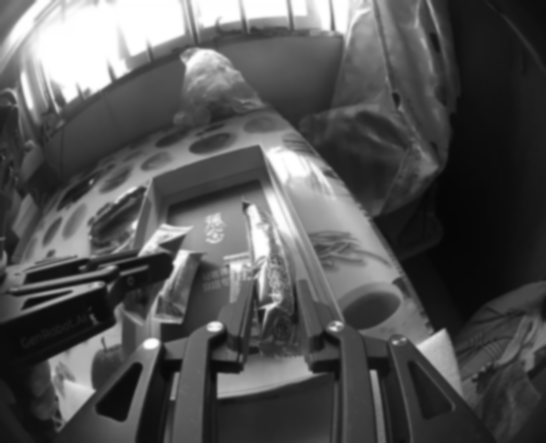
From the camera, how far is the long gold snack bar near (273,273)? 11.8 cm
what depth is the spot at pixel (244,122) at 40.6 cm
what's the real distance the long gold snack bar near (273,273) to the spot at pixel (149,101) 64.8 cm
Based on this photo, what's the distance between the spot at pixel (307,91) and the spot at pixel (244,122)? 30.2 cm
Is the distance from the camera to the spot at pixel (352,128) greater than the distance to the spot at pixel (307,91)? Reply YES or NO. NO
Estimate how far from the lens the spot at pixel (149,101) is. 45.8 cm
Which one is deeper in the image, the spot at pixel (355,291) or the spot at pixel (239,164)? the spot at pixel (239,164)
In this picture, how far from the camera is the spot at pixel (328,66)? 49.3 cm
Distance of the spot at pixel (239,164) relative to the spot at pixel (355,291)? 20.1 cm
